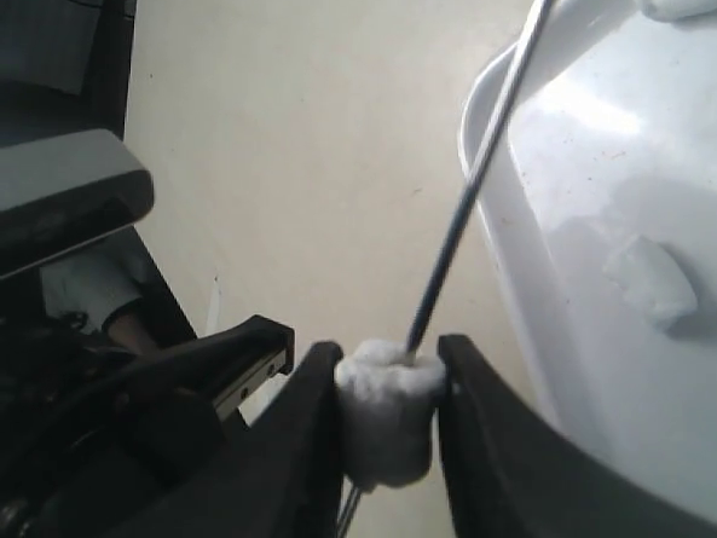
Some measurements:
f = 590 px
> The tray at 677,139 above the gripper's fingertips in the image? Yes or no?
Yes.
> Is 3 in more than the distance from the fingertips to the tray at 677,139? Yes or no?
No.
